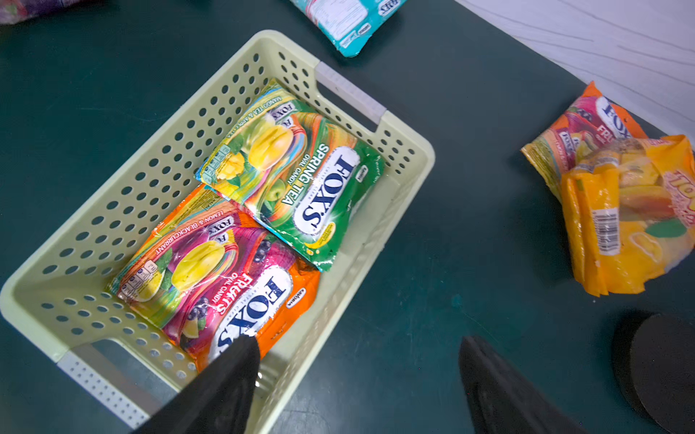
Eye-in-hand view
- What is the distance between the camera and the point at (426, 146)?
- 23.2 cm.
- Does the camera see the point at (171, 163) from a shorter distance than the point at (604, 21)? Reply YES or NO.
- YES.
- What is the distance between the point at (171, 163) and the point at (604, 21), measured point to point?
- 55.4 cm.
- Need to know if the point at (315, 239) is further from the camera than the point at (542, 264). Reply YES or NO.
- NO.
- Between the point at (412, 134) and the point at (439, 396), what's closest to the camera?
- The point at (412, 134).
- How far do you reckon the point at (426, 146) is from the point at (412, 134)?
- 1.7 cm.
